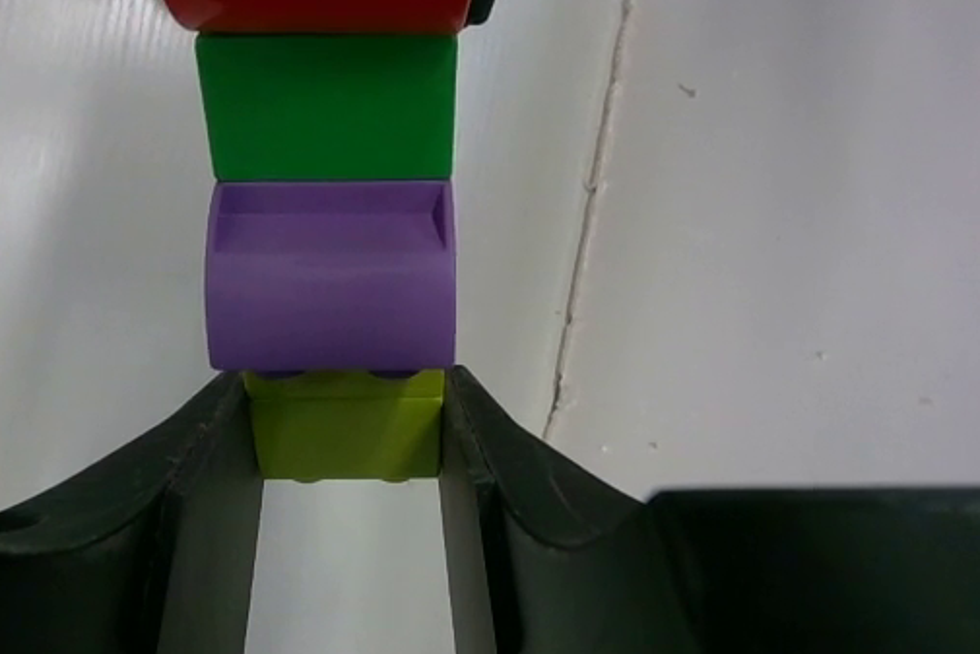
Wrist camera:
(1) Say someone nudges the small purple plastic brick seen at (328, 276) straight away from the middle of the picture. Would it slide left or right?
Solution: Left
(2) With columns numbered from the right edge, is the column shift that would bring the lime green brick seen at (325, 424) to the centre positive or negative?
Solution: Negative
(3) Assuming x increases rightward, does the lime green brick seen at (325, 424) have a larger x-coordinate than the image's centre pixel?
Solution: No
